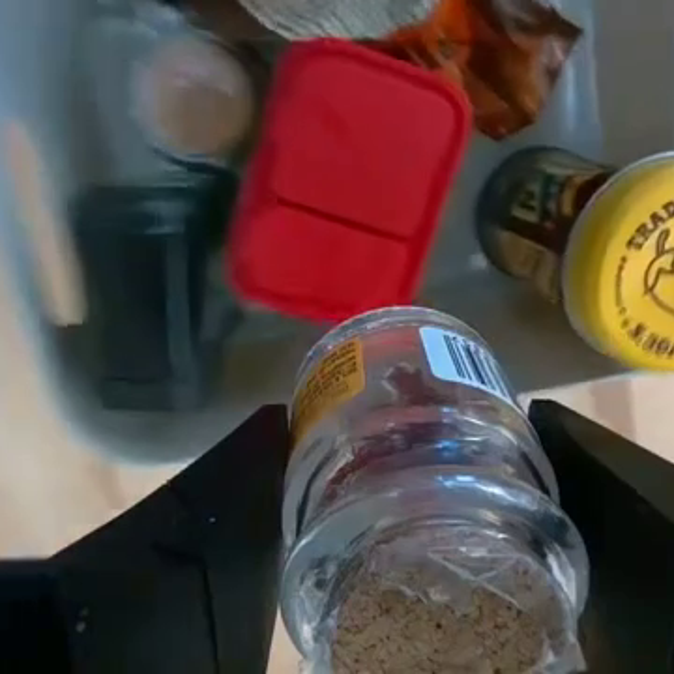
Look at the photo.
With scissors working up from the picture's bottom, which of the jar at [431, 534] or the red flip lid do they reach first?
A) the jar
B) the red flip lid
A
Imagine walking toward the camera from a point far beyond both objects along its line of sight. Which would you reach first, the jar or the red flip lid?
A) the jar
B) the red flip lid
B
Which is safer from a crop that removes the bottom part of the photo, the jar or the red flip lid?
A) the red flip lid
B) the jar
A
